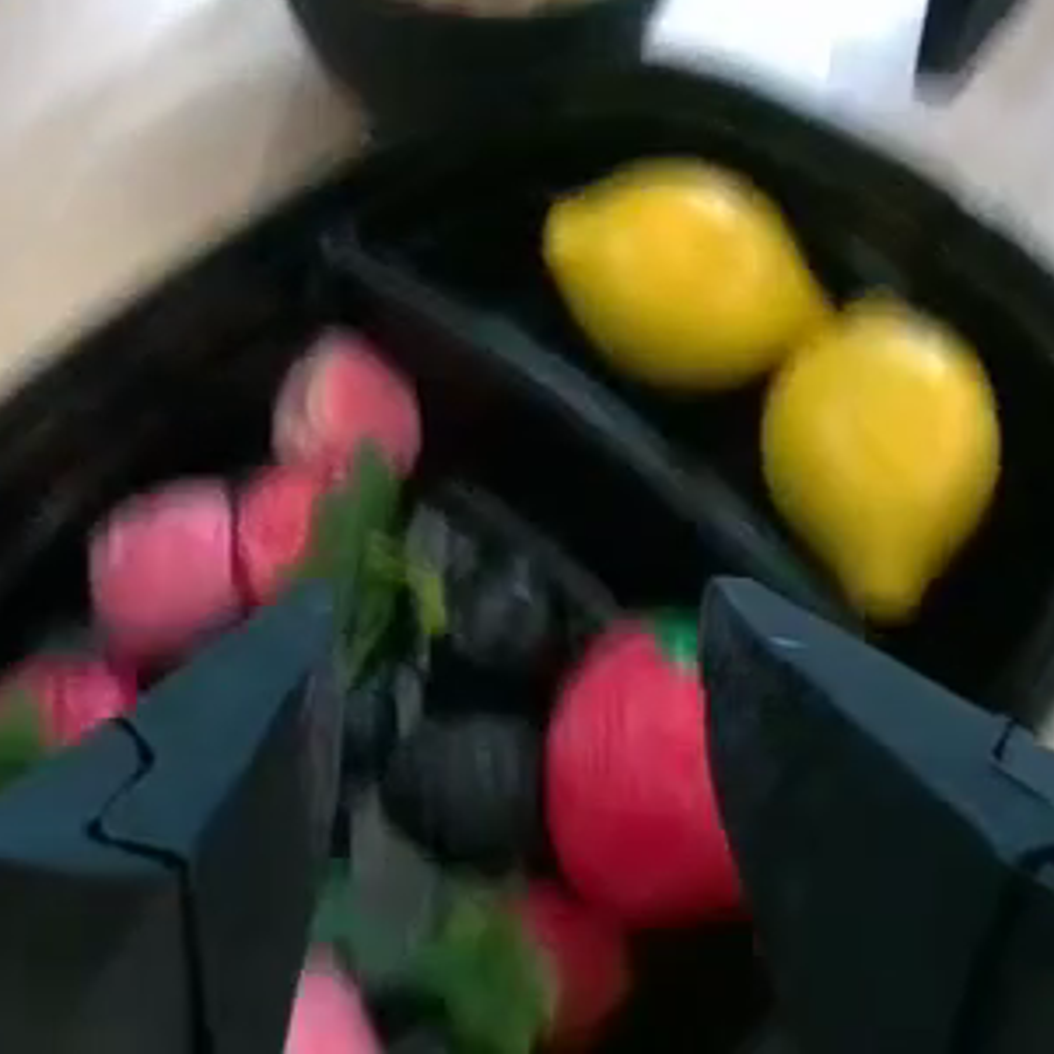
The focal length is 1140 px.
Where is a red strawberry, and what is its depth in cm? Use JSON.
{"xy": [635, 782], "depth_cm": 17.5}
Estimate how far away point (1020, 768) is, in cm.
6.8
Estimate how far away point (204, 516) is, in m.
0.204
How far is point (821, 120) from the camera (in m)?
0.240
